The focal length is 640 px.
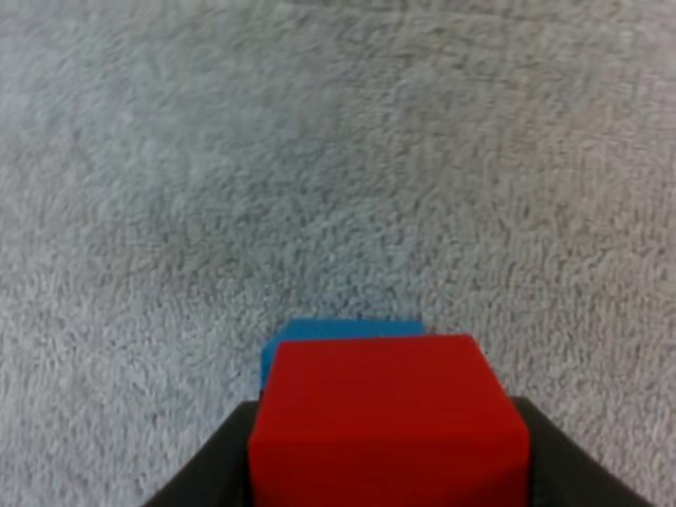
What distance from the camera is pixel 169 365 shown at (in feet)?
0.639

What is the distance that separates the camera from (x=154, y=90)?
0.190 m

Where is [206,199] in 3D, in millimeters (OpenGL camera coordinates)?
(-41, 19, -191)

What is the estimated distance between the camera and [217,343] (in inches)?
7.62

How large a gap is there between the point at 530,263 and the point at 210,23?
116 mm

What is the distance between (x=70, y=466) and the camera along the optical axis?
198 mm

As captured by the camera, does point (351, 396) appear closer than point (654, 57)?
Yes

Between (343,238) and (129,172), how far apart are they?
67 millimetres

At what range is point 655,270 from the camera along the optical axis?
0.185m

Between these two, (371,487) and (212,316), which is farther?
(212,316)

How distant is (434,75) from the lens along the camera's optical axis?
18.6 centimetres

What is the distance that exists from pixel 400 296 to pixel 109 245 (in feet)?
0.290

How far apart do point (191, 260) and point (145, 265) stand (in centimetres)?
1.4

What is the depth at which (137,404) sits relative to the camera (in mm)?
196

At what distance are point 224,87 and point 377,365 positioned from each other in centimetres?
11.2

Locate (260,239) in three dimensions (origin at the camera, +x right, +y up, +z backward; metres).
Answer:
(-0.025, 0.007, -0.191)

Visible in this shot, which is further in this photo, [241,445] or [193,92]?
[193,92]

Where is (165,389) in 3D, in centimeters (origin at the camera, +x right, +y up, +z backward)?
(-5.4, -3.8, -19.5)

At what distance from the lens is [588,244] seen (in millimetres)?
186

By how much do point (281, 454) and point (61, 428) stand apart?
13.6 cm

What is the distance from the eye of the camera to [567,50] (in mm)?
184
